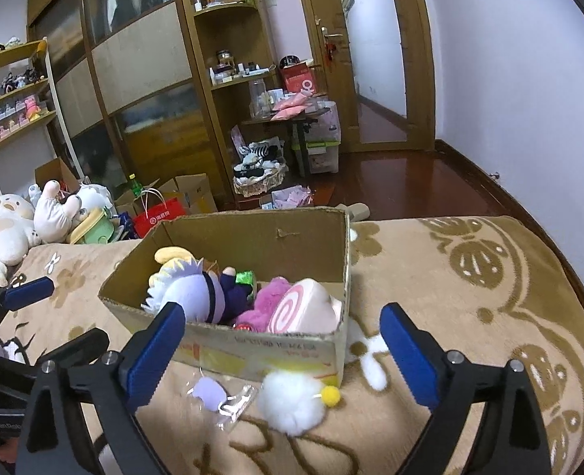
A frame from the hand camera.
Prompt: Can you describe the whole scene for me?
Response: An open cardboard box holding several soft toys sits on a tan patterned cover, with a white plush toy and a small packet lying in front of it. Black gripper parts with blue pads reach in from the lower left and lower right. Behind are a dark reddish-brown floor, shelves, a wooden door and assorted household clutter.

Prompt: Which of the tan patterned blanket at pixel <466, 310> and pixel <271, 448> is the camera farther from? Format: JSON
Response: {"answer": "tan patterned blanket at pixel <466, 310>"}

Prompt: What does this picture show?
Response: It shows a robotic or hand-held gripper in front of an open box of stuffed toys in a cluttered room.

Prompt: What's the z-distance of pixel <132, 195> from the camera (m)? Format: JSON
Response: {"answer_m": 1.122}

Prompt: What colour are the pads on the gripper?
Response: The pads are blue.

